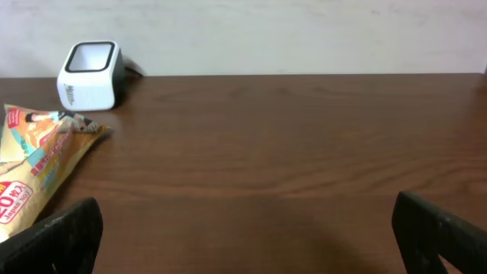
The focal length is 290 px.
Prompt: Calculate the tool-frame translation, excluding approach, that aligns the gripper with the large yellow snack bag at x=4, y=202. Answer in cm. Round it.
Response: 21 cm to the left, then 10 cm down.

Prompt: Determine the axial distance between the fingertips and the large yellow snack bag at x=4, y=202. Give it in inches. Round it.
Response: 5 in.

